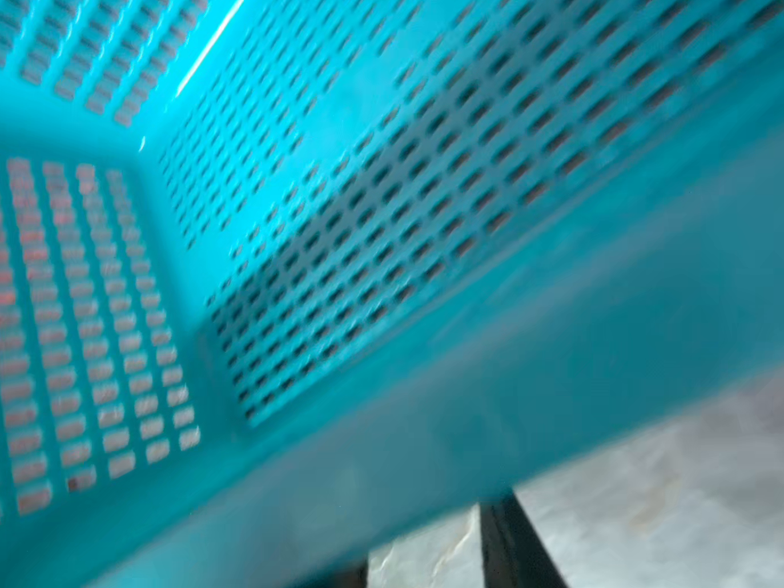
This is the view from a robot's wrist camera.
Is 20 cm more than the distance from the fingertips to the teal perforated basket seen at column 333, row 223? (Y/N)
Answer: Y
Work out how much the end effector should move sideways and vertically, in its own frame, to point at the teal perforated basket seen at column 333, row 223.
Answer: left by 4.2 cm, up by 2.9 cm
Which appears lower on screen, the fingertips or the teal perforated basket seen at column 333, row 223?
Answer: the fingertips
